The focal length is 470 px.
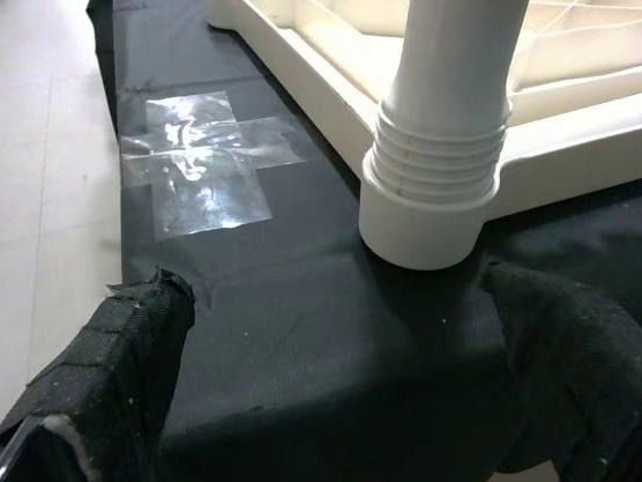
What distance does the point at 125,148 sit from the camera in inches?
10.70

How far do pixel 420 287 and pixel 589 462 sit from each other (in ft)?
0.401

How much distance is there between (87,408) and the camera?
0.198 ft

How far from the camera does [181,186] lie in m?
0.241

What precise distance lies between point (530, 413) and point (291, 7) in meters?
0.404

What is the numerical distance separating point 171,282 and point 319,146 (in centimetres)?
19.5

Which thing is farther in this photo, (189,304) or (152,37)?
(152,37)

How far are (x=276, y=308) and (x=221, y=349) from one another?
27mm

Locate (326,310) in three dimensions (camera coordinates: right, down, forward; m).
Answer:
(0.002, 0.026, 0.181)

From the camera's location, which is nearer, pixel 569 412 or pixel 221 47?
pixel 569 412

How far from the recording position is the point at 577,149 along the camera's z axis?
20.7cm

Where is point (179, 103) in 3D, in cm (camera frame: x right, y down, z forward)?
(-9.5, -9.3, 31.5)

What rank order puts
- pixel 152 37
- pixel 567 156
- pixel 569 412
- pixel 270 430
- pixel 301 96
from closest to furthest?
pixel 569 412
pixel 270 430
pixel 567 156
pixel 301 96
pixel 152 37

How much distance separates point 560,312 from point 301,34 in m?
0.374

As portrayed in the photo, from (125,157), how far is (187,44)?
0.588 feet

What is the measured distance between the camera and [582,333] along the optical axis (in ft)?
0.245

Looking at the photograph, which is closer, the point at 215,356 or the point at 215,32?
the point at 215,356

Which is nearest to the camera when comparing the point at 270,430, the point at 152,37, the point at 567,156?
the point at 270,430

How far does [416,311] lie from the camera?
18.1 centimetres

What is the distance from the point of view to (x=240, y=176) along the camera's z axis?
250 mm

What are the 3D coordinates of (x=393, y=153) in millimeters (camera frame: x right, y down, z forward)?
(27, -33, 176)

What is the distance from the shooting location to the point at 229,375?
0.159 metres

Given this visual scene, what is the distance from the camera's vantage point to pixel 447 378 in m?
0.165
